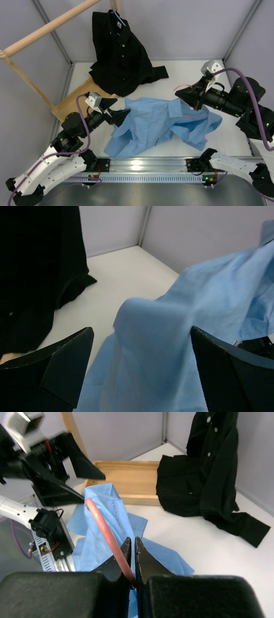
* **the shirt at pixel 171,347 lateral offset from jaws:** right 1.1 inches
